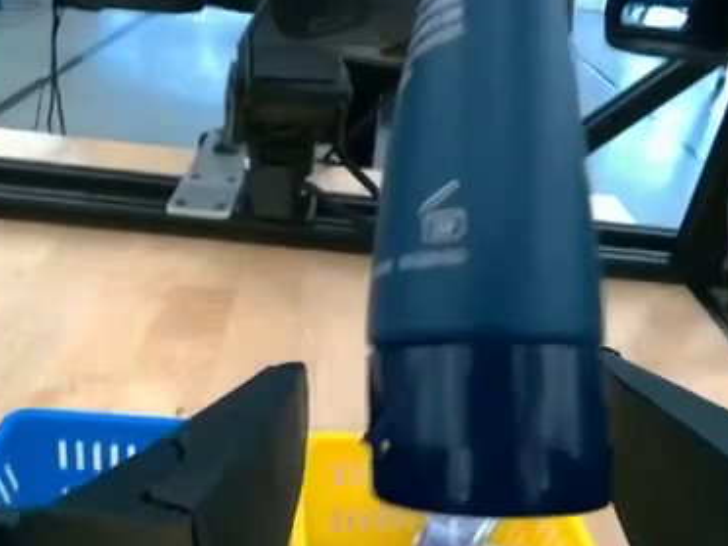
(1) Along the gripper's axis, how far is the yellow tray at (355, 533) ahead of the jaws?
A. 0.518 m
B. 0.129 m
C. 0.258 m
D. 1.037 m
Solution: B
